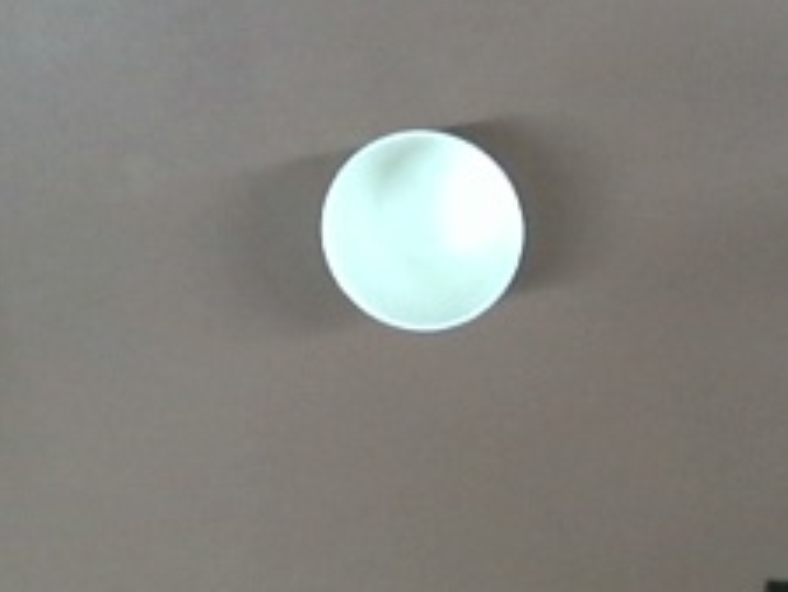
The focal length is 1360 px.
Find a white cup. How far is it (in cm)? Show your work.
Location: (422, 229)
Edges: (323, 231), (523, 231)
Apparent span = 523 - 323 = 200 px
Actual span: about 8.2 cm
Depth = focal length * actual span / apparent span = 1360 * 8.2 / 200 = 55.8 cm
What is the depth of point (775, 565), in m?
0.616
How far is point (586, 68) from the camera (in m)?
0.593
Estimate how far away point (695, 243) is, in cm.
60.1
